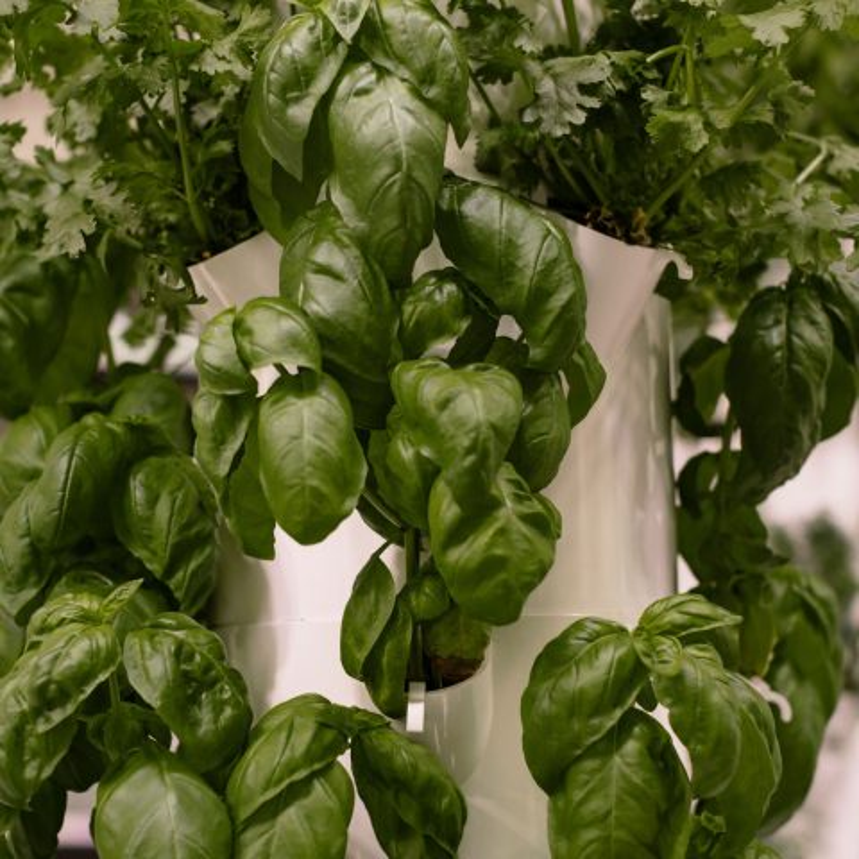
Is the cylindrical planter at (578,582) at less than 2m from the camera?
Yes.

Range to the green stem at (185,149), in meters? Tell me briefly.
Its depth is about 1.013m.

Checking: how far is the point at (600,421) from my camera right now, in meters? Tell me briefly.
About 1.052m.

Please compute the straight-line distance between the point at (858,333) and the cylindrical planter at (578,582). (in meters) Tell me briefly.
About 0.186m.

